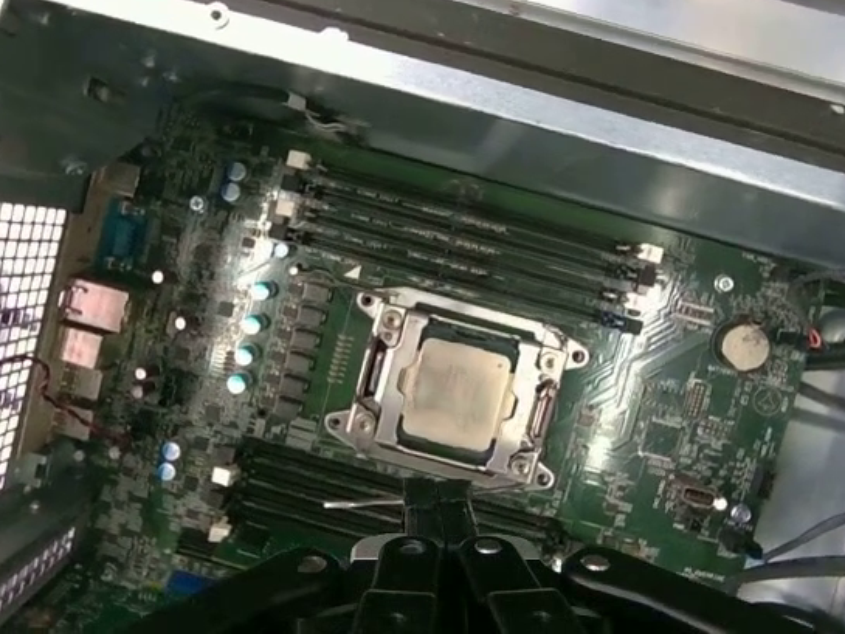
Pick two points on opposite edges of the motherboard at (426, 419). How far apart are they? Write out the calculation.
Real size: about 29.9 cm
Opposite edges: (60, 360), (772, 476)
Size in the image = sqrt((772 - 60)^2 + (476 - 360)^2) = 721 px
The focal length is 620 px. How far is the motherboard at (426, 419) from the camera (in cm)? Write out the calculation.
Depth = focal length * real size / size in the image = 620 * 29.9 / 721 = 25.7 cm
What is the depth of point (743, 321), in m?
0.257
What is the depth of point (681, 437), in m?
0.265
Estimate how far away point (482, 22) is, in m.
0.114
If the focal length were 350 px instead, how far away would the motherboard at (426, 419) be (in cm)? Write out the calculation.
Depth = focal length * real size / size in the image = 350 * 29.9 / 721 = 14.5 cm
